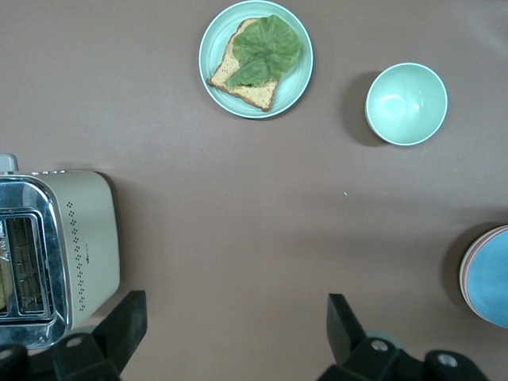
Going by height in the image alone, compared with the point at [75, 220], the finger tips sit lower.
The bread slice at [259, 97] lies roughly 442 millimeters from the fingertips.
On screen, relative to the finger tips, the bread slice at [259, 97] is higher.
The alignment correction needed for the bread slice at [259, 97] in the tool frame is 16 millimeters to the right and 198 millimeters up.
